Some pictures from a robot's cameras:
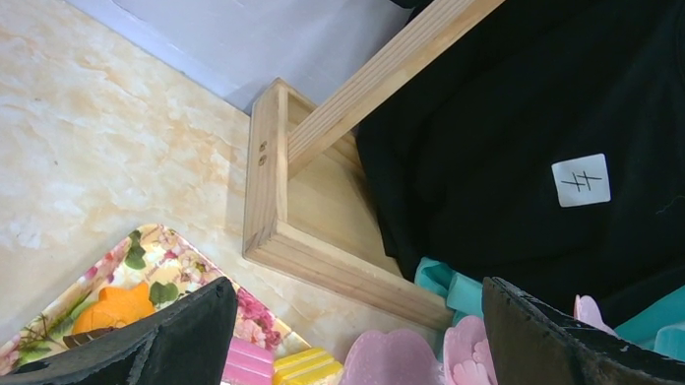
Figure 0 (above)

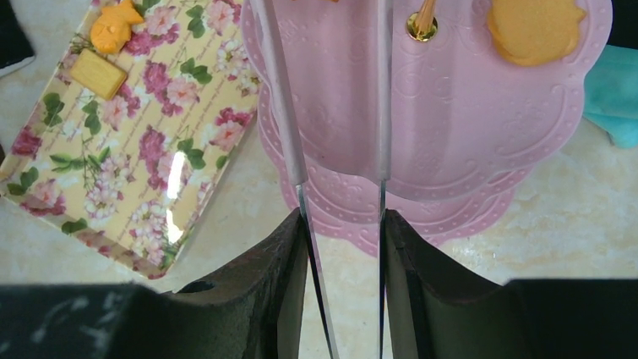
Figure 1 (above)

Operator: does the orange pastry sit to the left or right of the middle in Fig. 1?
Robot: Left.
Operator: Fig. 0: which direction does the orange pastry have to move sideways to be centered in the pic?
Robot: Right.
